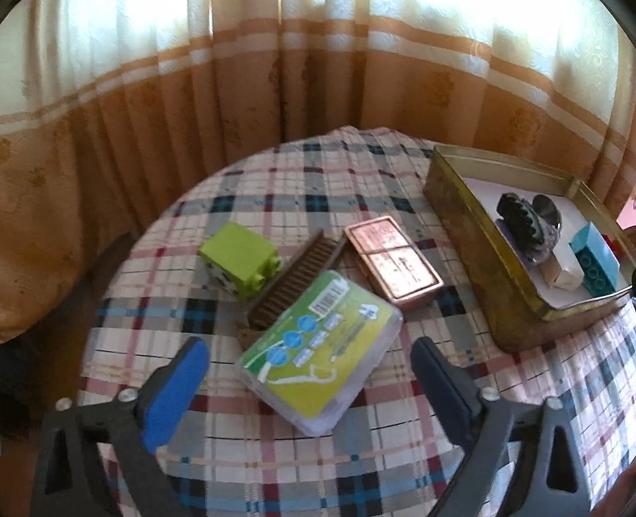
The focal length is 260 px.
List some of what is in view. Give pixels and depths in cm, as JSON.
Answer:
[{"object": "table", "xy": [308, 454], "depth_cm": 10.0}, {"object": "green brick", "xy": [239, 260], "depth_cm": 14.4}]

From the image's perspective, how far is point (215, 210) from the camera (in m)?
0.210

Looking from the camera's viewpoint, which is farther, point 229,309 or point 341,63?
point 341,63

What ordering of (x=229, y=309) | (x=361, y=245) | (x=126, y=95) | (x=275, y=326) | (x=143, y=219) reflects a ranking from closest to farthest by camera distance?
(x=275, y=326) → (x=229, y=309) → (x=361, y=245) → (x=126, y=95) → (x=143, y=219)

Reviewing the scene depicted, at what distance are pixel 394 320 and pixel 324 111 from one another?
0.466 metres

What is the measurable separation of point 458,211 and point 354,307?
0.130 m

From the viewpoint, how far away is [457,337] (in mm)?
147

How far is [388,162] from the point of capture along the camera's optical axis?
0.945ft

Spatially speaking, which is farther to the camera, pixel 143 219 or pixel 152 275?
pixel 143 219

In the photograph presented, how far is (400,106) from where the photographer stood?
41.2 cm

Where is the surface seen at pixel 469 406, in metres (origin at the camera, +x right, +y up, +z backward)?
(0.047, -0.044, -0.060)

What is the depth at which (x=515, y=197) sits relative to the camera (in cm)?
17.1

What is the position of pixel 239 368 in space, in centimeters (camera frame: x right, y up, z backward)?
(-3.6, -5.0, -10.9)

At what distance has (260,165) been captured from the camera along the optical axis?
262 mm

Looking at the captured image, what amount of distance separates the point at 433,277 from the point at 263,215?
0.456 ft

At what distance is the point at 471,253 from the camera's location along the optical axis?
0.576 feet

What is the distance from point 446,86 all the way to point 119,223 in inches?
48.00

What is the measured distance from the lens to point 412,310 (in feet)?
0.527
